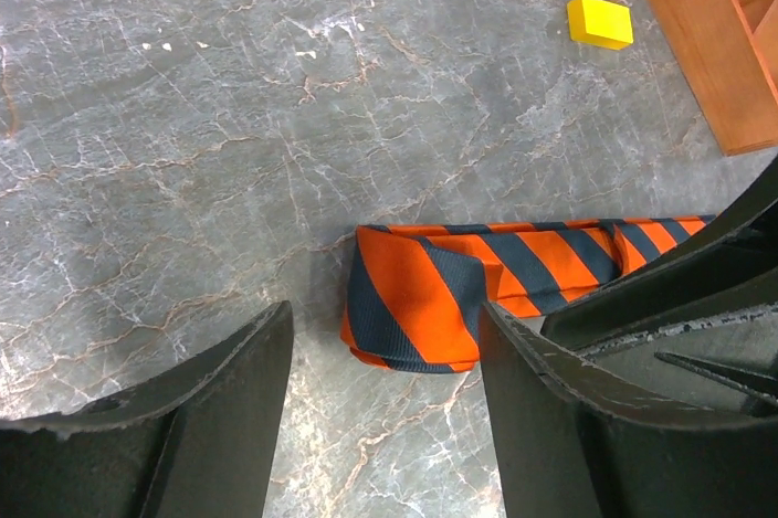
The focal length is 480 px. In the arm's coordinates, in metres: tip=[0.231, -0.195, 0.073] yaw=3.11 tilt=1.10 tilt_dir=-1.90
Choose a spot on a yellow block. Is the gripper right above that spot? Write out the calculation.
Yellow block: pixel (599, 18)
Spot straight below the gripper: (311, 316)
Offset right in the image ≈ 0.185 m
Offset up in the image ≈ 0.190 m
Image right, in the arm's axes = (cos(yaw), sin(yaw)) = (cos(3.11), sin(3.11)) = (-1.000, 0.032)
Image up, in the arm's axes = (-sin(yaw), cos(yaw)) = (-0.032, -1.000)
Move = offset right × image right + offset up × image up = 0.185 × (-1.000, 0.032) + 0.190 × (-0.032, -1.000) = (-0.191, -0.184) m
Target = tip + move = (0.231, -0.195) + (-0.191, -0.184) = (0.040, -0.379) m
Distance to move = √((-0.191)² + (-0.184)²) = 0.265 m
Lined up (within 0.02 m)? 0.265 ≥ 0.02, so no
